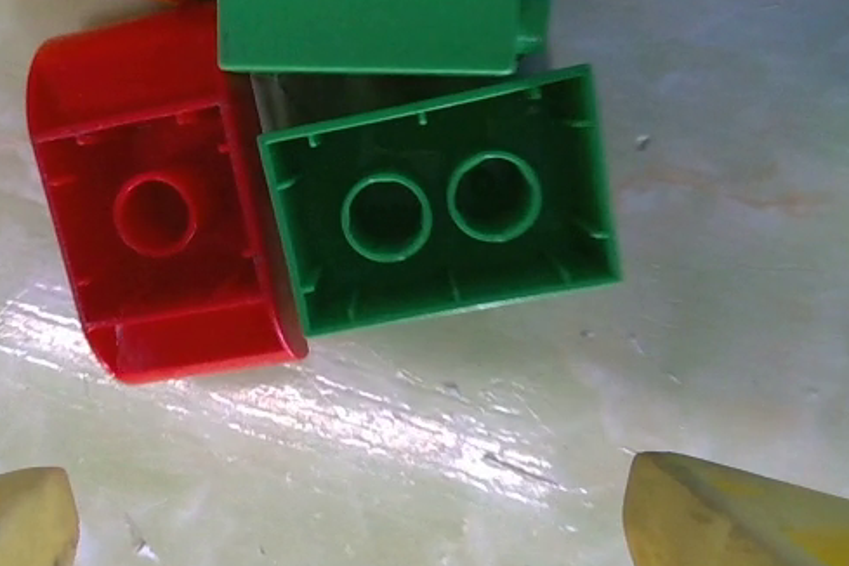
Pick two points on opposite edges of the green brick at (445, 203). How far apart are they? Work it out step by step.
Physical size ≈ 4.7 cm
Edge pixels: (282, 236), (604, 172)
Size in the image = √((604 − 282)² + (236 − 172)²) = 328 px
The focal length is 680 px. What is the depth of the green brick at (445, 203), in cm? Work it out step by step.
Depth = focal length × physical size ÷ size in the image = 680 × 4.7 ÷ 328 = 9.7 cm
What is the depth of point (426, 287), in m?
0.103
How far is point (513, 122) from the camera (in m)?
0.099
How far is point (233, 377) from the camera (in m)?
0.132
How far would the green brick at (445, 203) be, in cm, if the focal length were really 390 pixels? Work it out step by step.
Depth = focal length × physical size ÷ size in the image = 390 × 4.7 ÷ 328 = 5.6 cm
